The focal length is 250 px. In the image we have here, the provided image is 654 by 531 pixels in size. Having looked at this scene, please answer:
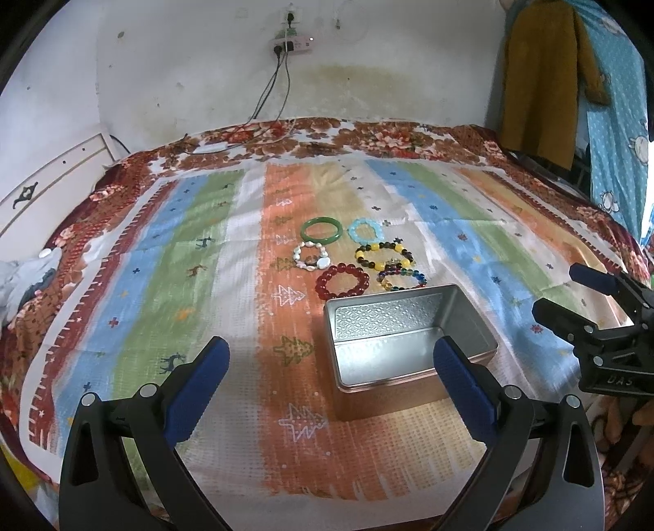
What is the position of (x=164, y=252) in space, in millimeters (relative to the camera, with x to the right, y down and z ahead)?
(-305, -32, 384)

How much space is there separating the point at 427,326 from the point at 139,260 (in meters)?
0.481

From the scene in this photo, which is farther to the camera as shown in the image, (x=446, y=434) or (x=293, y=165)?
(x=293, y=165)

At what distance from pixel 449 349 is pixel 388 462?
5.76 inches

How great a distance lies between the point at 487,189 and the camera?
682 millimetres

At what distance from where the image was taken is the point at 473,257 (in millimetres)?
398

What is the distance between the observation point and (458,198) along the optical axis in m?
0.587

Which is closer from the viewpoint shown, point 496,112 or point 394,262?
point 394,262

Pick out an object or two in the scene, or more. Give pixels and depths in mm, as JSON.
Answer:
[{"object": "tin", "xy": [409, 339], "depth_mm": 268}]

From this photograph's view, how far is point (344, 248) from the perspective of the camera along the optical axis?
40.4 cm

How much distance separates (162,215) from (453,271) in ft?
2.062

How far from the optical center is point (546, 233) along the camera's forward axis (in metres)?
0.489

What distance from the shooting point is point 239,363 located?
235 millimetres

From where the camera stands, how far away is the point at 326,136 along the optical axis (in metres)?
0.908

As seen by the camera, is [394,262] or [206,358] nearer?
[206,358]

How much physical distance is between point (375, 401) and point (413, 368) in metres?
0.080

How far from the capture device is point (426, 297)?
0.803ft

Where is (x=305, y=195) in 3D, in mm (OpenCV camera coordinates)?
(-60, -171, 556)
